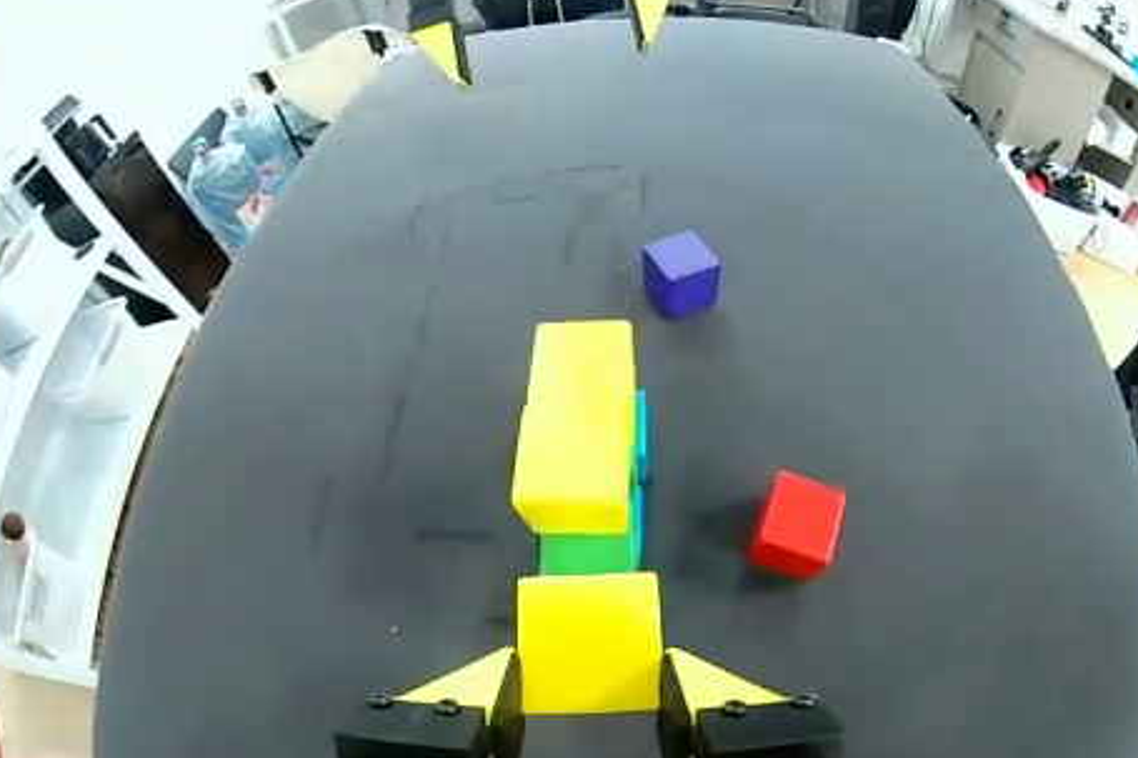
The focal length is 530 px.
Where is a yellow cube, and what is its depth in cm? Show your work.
Pixel: (589, 641)
Opposite edges: (518, 647), (661, 642)
Apparent span = √((661 − 518)² + (647 − 642)²) = 143 px
Physical span ≈ 2.9 cm
Distance from the camera = focal length × physical span / apparent span = 530 × 2.9 / 143 = 10.7 cm
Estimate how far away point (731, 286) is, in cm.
28.0
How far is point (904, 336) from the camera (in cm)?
25.5
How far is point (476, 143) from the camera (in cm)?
37.8
